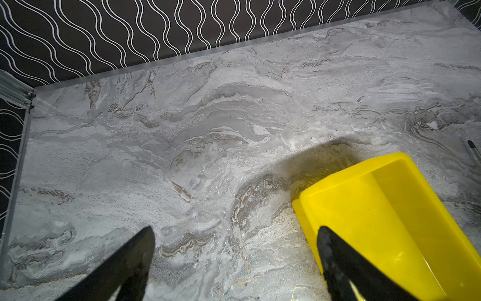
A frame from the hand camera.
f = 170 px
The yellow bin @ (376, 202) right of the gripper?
Yes.
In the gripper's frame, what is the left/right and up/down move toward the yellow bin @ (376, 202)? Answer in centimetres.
Right by 24.7 cm, down by 13.1 cm.
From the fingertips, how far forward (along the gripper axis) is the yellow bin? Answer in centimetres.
About 15.5 cm.
